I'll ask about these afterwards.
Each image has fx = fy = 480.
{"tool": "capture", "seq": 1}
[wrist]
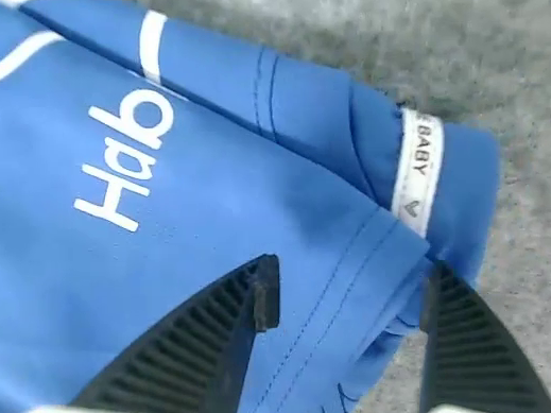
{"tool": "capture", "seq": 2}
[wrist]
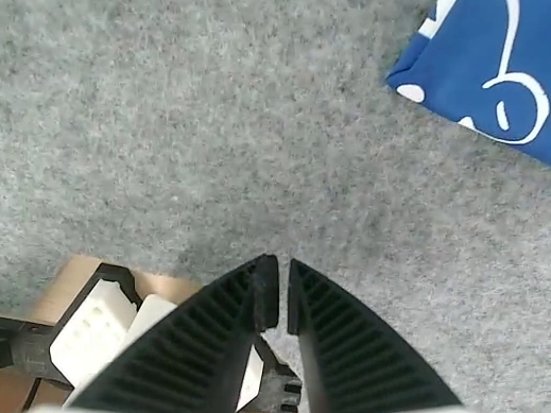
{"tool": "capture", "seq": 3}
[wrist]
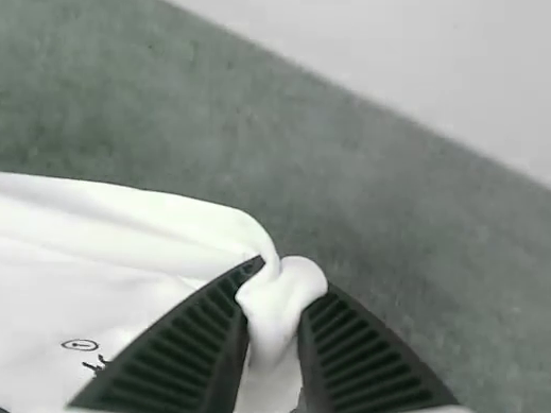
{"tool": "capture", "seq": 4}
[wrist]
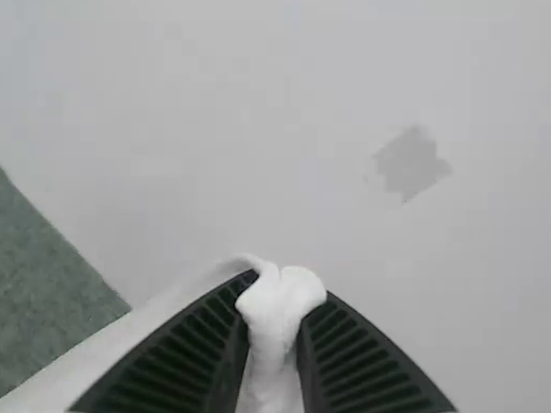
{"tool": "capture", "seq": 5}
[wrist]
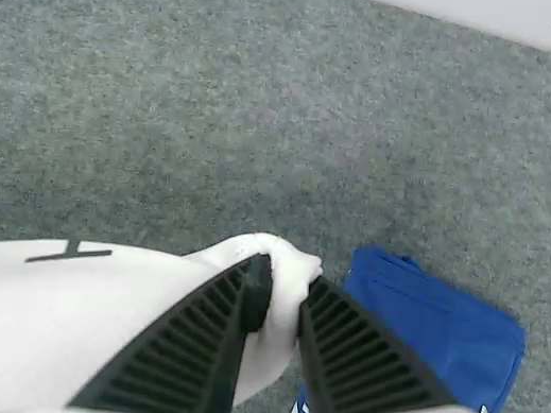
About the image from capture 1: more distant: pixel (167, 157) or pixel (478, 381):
Pixel (167, 157).
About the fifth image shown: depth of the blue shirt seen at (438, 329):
0.336 meters.
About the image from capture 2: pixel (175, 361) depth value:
0.094 meters.
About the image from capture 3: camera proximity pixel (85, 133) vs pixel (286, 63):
Pixel (85, 133).
